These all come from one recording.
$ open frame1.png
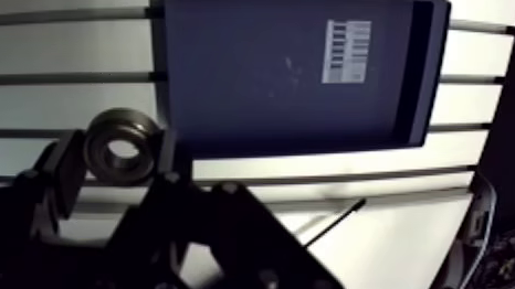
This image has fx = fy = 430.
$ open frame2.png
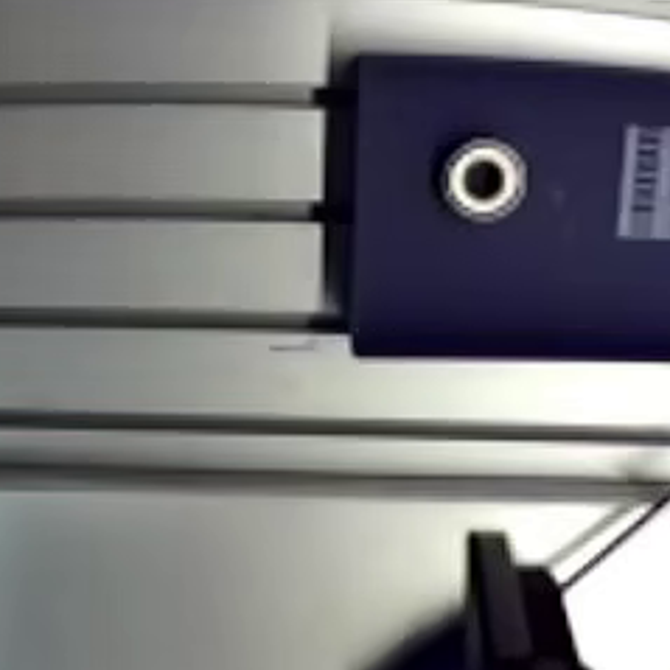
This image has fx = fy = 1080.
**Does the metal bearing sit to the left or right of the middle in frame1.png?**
left

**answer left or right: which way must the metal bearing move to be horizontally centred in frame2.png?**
left

